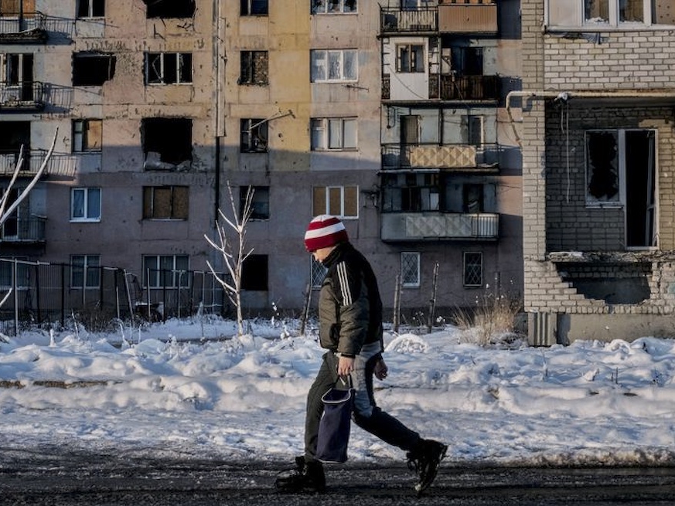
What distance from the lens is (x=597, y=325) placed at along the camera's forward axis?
1539 cm

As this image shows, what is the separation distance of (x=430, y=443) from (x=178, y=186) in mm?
34981

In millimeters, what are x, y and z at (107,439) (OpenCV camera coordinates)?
(-1778, 1444, 7864)

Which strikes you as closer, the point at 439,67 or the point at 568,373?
the point at 568,373

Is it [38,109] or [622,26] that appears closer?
[622,26]

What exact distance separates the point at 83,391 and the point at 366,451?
3.93 meters

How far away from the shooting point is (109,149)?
40.2m

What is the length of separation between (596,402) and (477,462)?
7.88ft

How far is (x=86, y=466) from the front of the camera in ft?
22.0

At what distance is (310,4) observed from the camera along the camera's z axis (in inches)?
1560

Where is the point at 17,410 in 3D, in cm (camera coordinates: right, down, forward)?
(-298, 147, 948)

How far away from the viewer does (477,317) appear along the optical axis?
1809cm

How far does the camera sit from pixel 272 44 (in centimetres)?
3969

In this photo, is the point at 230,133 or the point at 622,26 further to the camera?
the point at 230,133

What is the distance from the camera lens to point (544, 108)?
625 inches

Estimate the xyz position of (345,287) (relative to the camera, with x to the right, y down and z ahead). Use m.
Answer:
(0.04, 0.20, 5.78)

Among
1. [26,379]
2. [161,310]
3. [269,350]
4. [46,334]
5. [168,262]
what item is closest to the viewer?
[26,379]

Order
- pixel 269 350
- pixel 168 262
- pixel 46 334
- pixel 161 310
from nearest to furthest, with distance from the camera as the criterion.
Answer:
pixel 269 350 < pixel 46 334 < pixel 161 310 < pixel 168 262

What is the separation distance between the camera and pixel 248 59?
131 feet

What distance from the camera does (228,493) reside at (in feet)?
18.8

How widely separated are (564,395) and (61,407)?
15.5ft

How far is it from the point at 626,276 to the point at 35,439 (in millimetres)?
10616

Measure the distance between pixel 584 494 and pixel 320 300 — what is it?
6.20 ft
